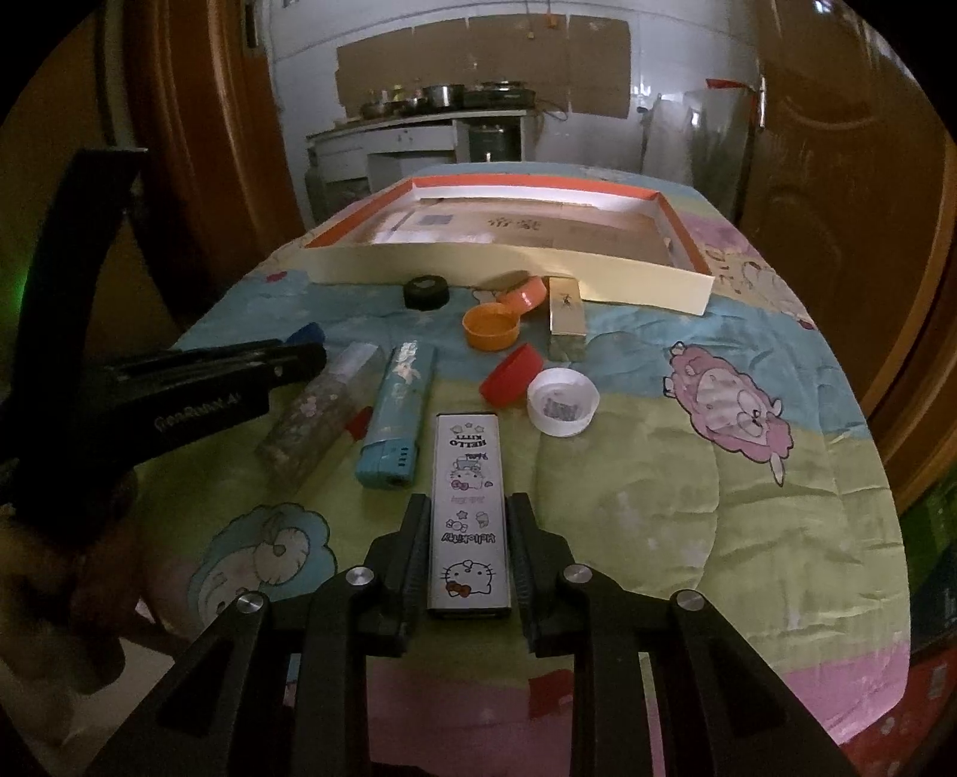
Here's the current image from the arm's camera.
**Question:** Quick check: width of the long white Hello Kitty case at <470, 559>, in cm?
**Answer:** I'd say 2.3 cm.

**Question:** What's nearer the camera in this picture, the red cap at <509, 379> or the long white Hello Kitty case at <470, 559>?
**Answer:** I'd say the long white Hello Kitty case.

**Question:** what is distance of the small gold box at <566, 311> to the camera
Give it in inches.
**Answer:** Roughly 7.3 in.

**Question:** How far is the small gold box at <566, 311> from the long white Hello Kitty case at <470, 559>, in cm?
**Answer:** Somewhere around 13.5 cm.

